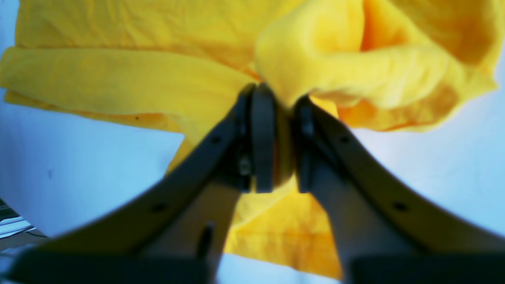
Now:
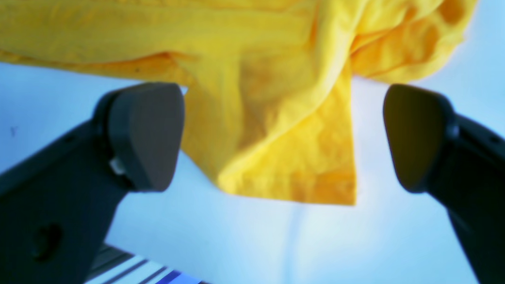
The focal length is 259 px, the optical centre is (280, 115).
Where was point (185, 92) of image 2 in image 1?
[181, 140]
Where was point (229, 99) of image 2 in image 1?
hidden
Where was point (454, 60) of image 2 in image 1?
[482, 104]
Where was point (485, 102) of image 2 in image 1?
out of view
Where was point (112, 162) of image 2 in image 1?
on the gripper
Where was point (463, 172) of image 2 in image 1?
on the gripper
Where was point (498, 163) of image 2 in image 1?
on the gripper
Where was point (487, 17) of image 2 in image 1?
out of view
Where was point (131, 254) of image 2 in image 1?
out of view
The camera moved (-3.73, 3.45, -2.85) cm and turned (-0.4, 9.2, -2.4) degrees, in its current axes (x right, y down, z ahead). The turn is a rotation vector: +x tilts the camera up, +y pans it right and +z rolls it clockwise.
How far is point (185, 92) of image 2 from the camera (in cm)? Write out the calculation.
In image 1: (181, 140)
Lens distortion: small
Without the rotation = (181, 140) rotated by (0.4, -9.2, 2.4) degrees = (129, 135)
Disparity in x = 129 - 185 = -56 px
Pixels from centre = 129 - 280 = -151 px
Depth = (focal length * move right - pixels from centre * move ahead) / disparity = (259 * (-3.73) - (-151) * (-2.85)) / (-56) = (-966.07 - 430.35) / (-56) = -1396.42 / (-56) = 24.9 cm
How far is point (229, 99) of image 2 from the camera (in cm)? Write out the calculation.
In image 1: hidden, so can't triangulate
Depth by eye ≈ 22.5 cm
